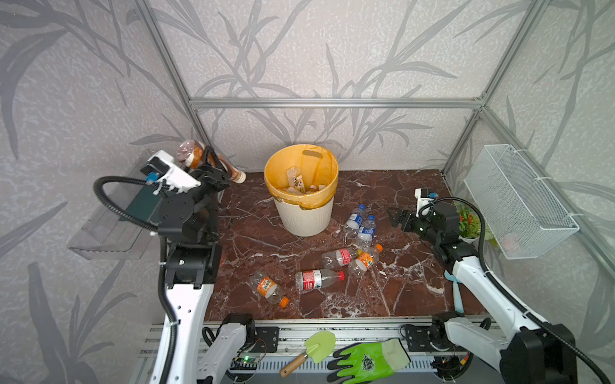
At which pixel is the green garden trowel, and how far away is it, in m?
(318, 345), 0.732 m
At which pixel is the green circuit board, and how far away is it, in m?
(237, 364), 0.730 m
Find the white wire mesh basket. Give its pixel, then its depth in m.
(532, 226), 0.619 m
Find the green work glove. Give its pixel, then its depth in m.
(360, 363), 0.696 m
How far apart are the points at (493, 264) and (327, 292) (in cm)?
67.4
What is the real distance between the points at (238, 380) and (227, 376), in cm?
3.5
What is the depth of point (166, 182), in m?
0.44
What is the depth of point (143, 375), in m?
0.70
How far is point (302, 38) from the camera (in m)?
0.80
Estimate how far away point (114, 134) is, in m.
0.64
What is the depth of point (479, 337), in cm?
53.6
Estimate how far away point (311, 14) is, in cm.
75.2
